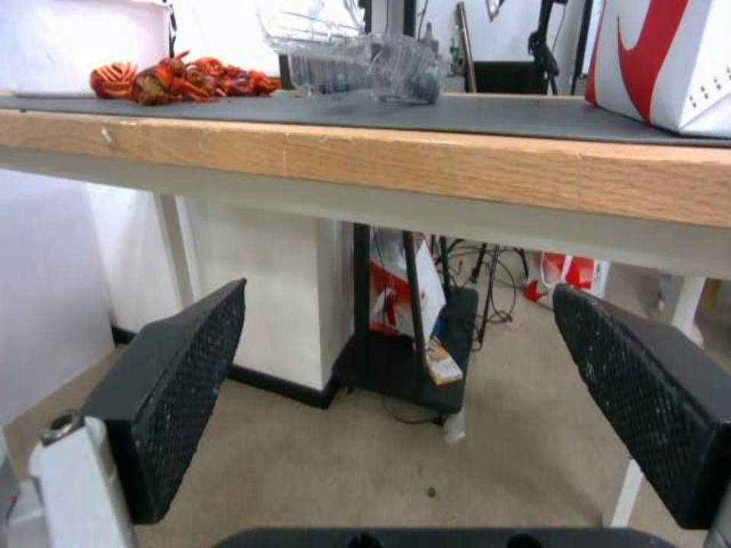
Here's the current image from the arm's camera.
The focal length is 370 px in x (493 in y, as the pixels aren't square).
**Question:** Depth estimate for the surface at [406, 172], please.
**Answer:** The camera is 0.206 meters from the surface at [406, 172].

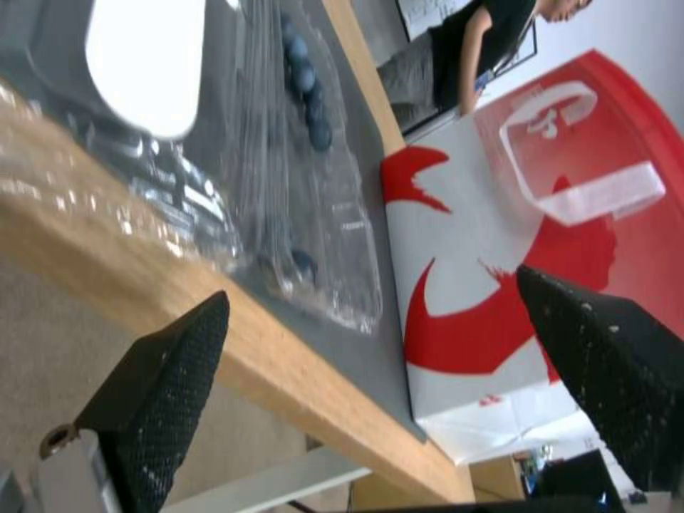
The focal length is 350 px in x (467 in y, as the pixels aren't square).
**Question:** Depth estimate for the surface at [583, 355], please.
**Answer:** The camera is 0.089 meters from the surface at [583, 355].

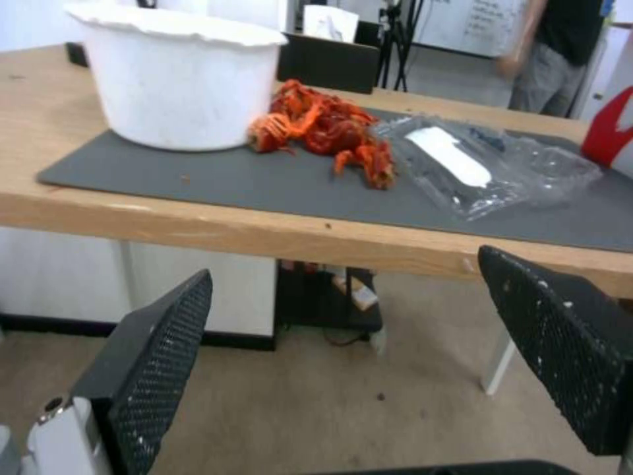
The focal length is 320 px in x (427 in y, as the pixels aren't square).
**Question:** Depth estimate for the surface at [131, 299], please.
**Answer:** The camera is 1.011 meters from the surface at [131, 299].

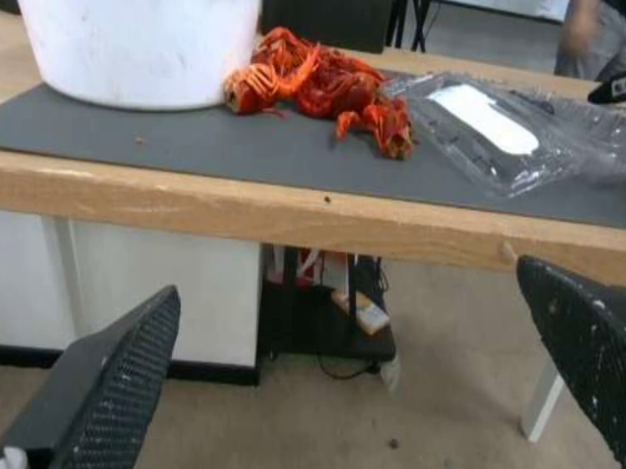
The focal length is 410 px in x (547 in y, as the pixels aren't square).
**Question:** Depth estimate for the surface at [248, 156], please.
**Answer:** The camera is 0.298 meters from the surface at [248, 156].

